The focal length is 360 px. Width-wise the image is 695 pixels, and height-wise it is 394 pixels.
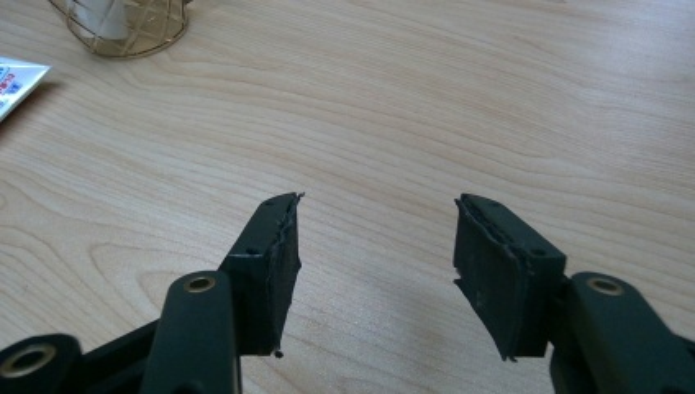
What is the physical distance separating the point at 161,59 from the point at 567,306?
0.244 meters

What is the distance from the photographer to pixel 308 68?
214mm

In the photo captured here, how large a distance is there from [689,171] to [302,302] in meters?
0.188

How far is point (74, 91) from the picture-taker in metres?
0.206

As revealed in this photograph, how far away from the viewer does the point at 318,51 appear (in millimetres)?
223

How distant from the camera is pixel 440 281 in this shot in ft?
0.458

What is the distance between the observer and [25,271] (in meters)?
0.144

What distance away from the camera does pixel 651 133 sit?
0.180 metres

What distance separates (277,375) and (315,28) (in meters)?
0.207

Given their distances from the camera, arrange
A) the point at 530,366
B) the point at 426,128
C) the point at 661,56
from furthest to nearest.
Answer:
the point at 661,56 > the point at 426,128 > the point at 530,366

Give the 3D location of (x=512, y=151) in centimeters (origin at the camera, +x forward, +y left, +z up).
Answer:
(17.5, -8.2, 2.2)

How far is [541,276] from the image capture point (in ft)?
0.227

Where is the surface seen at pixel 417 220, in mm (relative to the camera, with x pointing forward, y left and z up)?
(155, -30, -10)

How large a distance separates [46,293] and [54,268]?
0.034 ft

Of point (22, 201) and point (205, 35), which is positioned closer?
point (22, 201)

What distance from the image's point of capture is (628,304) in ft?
0.199

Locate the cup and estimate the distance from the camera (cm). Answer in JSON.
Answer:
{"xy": [123, 28], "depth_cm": 21.2}

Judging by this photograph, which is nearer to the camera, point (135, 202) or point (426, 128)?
point (135, 202)
